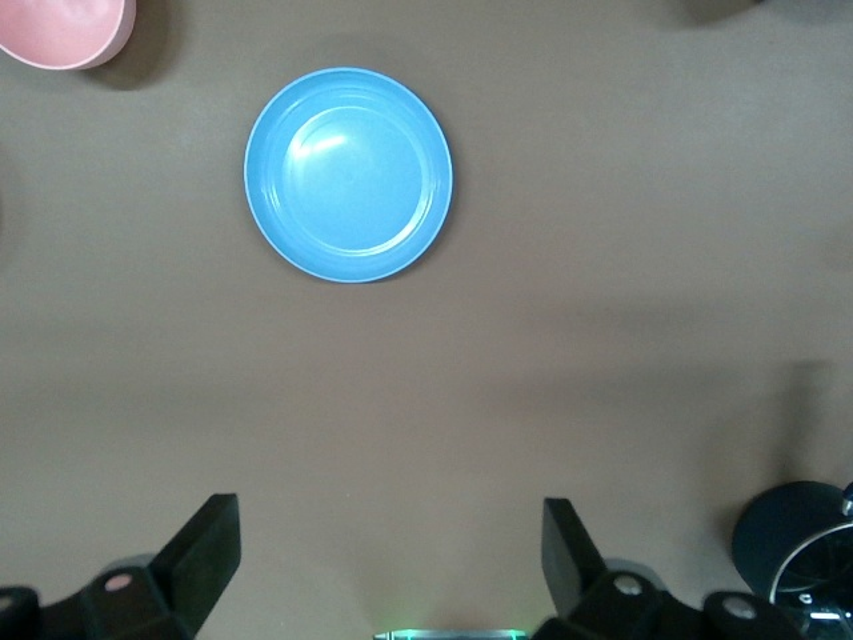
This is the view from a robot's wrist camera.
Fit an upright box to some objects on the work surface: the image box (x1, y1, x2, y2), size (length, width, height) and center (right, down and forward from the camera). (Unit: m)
blue plate: [244, 68, 452, 283], [0.193, 0.193, 0.018], [-0.075, -0.138, 0.505] m

